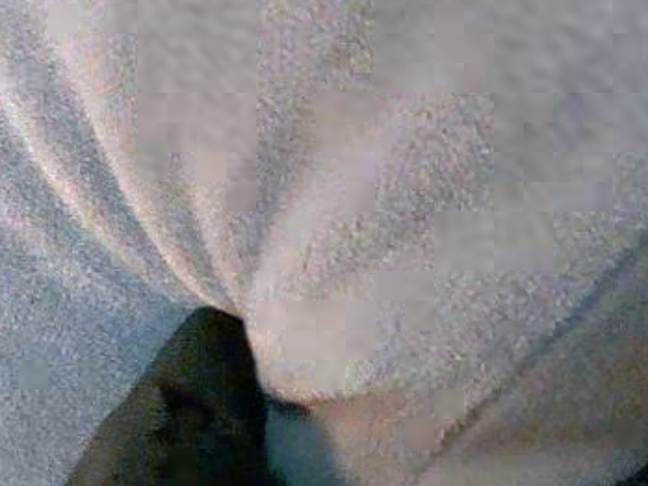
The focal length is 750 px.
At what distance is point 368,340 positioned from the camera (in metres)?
0.068

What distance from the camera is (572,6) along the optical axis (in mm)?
56

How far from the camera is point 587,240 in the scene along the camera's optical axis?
0.057 m

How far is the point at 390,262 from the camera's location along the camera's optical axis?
0.065 metres

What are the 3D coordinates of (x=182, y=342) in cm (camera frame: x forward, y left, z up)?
(7.7, 1.4, -1.0)

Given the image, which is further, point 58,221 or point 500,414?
point 58,221

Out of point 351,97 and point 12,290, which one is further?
point 12,290

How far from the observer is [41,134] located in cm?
8.6

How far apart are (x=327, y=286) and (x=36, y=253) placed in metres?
0.043

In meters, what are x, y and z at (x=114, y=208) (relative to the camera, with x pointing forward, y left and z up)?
(0.086, 0.023, 0.004)

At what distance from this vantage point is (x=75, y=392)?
0.096 meters

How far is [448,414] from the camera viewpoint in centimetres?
6.5

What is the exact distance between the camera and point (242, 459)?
7.3 cm

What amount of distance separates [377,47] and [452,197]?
0.013 m

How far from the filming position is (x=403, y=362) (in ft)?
0.216

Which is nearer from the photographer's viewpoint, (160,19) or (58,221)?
(160,19)

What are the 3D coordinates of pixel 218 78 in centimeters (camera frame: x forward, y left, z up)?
(6.9, 0.9, 1.4)

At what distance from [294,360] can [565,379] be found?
26 millimetres
